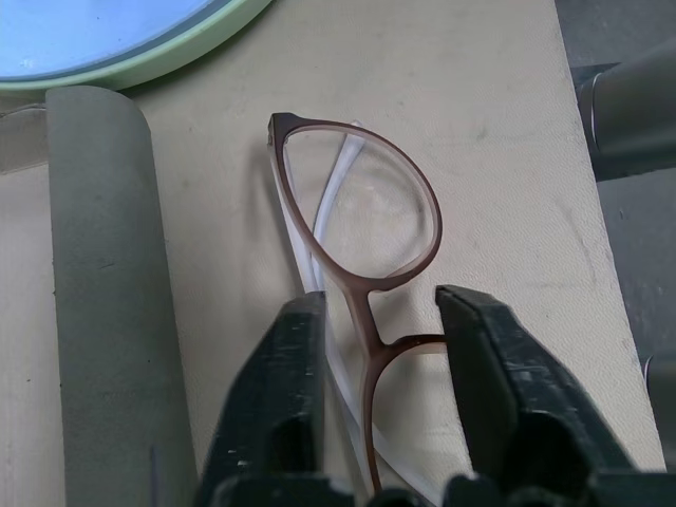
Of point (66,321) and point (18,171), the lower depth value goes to point (66,321).
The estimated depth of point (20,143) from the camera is thirteen centimetres.
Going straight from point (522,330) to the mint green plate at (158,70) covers thirteen centimetres.
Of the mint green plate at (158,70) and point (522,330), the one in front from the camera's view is point (522,330).
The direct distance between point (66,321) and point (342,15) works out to twelve centimetres.
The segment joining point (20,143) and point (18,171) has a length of one centimetre.
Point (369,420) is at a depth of eleven centimetres.
